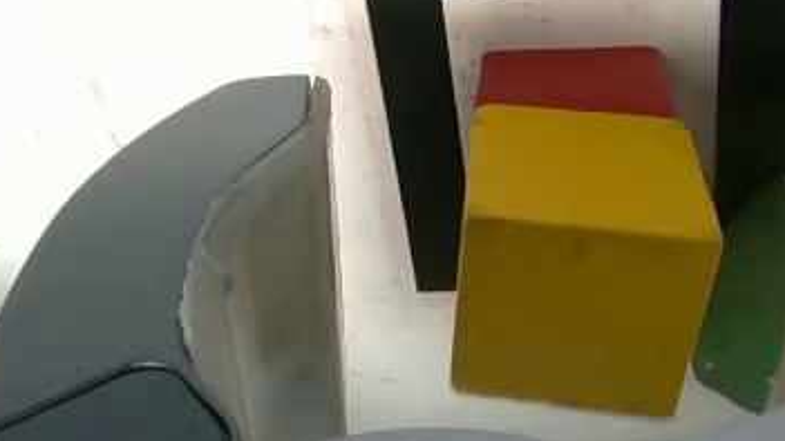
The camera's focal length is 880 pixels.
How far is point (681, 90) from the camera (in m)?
0.207
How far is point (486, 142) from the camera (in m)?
0.163
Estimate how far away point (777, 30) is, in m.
0.195
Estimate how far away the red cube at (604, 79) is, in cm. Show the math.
Real size ≈ 4.0 cm
Edges: (480, 75), (672, 82)
Apparent size = √((672 − 480)² + (82 − 75)²) = 192 px
Depth = focal length × real size ÷ apparent size = 880 × 4.0 ÷ 192 = 18.3 cm
